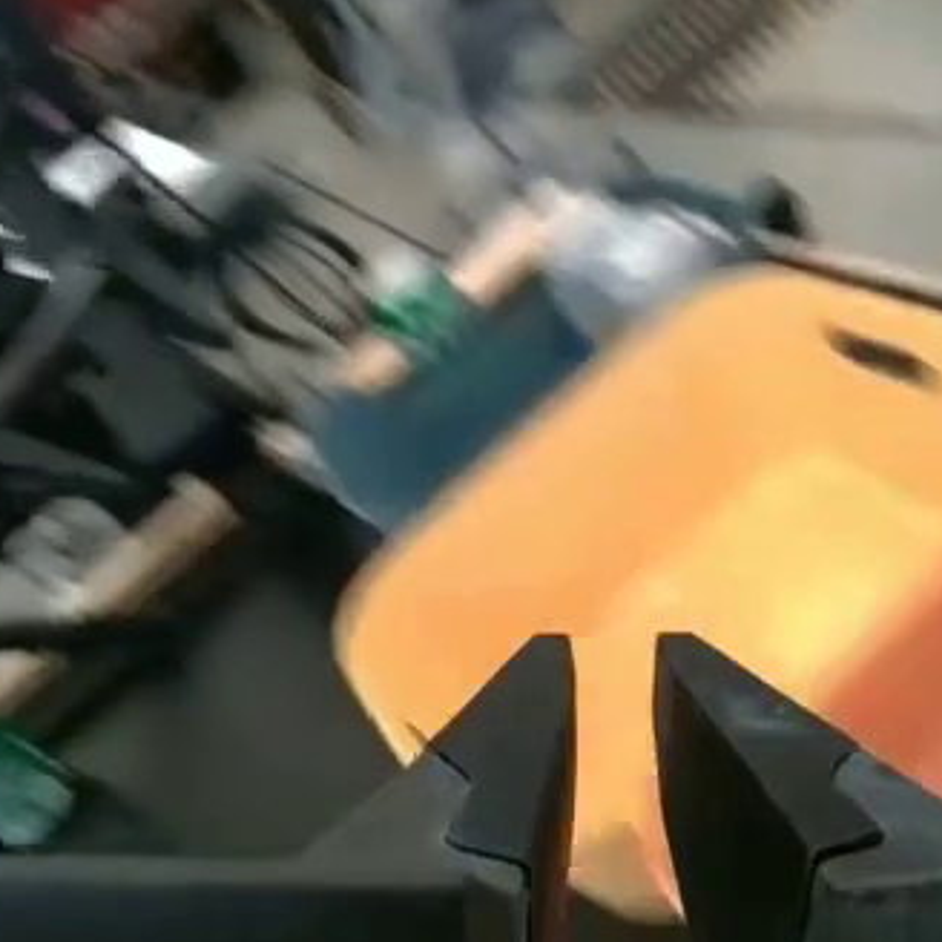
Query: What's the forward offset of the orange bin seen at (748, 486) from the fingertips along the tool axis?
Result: 394 millimeters
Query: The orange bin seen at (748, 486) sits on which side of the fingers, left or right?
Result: right
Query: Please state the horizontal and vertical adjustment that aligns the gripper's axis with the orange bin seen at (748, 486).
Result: 113 millimeters to the right and 111 millimeters down
